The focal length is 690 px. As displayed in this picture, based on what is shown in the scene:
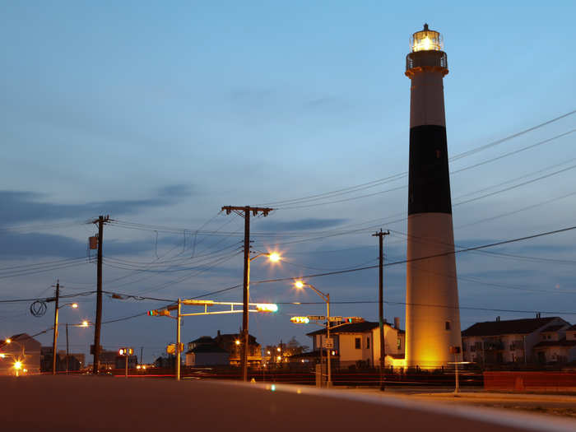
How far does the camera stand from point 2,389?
199 inches

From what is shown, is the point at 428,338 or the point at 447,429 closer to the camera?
the point at 447,429

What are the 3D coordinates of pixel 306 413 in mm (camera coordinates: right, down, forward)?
(98, 1048, 3654)

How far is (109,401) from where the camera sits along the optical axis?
413 centimetres

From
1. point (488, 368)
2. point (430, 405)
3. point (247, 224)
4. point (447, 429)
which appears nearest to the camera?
point (447, 429)

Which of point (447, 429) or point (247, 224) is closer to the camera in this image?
point (447, 429)

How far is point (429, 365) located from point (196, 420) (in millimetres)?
54973

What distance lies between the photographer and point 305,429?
3.37 metres

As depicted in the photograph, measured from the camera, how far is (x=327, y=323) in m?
50.5

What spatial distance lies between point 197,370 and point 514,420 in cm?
7501

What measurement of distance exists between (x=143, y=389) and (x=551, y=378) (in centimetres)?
5061

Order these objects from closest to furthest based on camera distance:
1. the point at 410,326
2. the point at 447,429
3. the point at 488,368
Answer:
the point at 447,429
the point at 410,326
the point at 488,368

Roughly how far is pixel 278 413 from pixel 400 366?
58.5 metres

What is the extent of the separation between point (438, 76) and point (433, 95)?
2.35 meters

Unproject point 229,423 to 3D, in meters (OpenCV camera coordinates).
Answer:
(-0.30, 1.05, 3.50)

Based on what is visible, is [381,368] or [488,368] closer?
[381,368]

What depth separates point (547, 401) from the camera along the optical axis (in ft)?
121

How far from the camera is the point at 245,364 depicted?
46906 millimetres

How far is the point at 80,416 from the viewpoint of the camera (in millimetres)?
3783

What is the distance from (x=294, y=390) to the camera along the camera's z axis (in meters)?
4.62

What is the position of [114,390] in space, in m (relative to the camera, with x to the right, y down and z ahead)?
(-1.17, 1.17, 4.64)

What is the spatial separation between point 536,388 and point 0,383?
5030cm

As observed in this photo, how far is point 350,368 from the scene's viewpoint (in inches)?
2608
